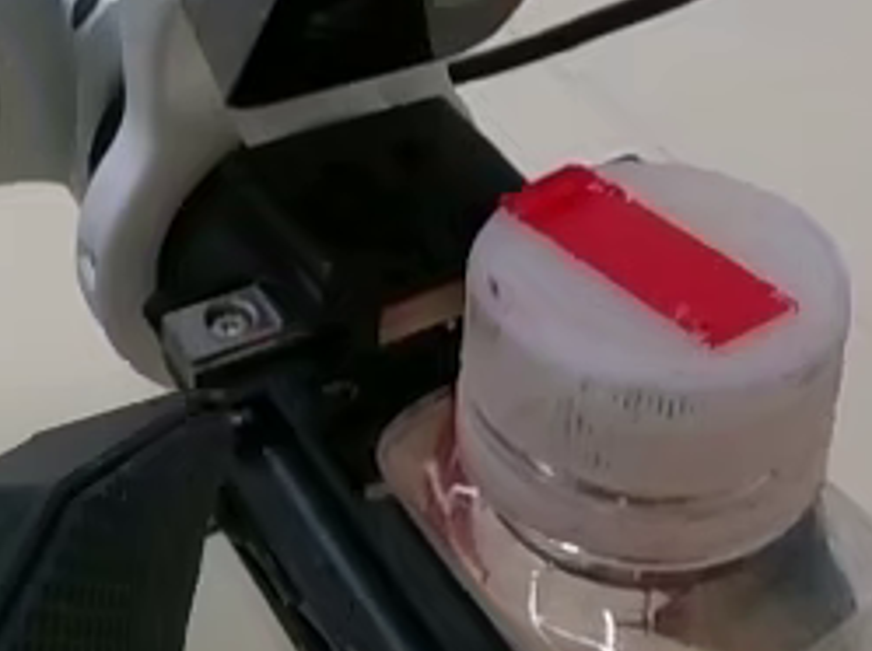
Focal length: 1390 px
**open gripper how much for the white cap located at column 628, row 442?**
I'd say 3.8 cm.

